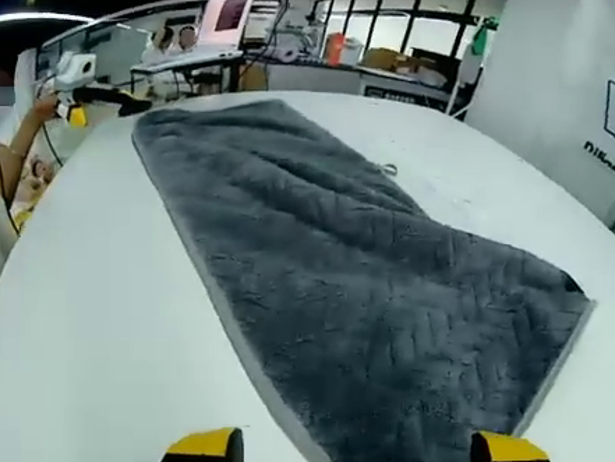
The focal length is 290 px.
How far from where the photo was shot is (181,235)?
24.2 cm

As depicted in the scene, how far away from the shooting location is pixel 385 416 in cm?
12.6

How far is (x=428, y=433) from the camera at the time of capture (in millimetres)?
117

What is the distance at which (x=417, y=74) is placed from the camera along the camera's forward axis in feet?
7.815

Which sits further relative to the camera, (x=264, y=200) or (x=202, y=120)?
(x=202, y=120)

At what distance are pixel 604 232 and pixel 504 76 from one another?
2.318m

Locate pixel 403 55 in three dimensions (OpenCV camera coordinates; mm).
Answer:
(873, -1890, 2554)

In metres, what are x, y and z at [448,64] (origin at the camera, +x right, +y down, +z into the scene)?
(1.411, -1.946, 2.626)

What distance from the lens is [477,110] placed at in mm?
2279

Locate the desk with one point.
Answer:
(91,341)

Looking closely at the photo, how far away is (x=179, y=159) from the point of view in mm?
357

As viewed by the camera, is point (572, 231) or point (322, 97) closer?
point (572, 231)

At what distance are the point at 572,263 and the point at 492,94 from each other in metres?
2.594

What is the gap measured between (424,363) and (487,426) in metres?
0.057

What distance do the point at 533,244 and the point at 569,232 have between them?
188mm

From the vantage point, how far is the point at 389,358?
0.507ft

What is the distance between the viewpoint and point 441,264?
0.211m

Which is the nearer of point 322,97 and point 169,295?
point 169,295
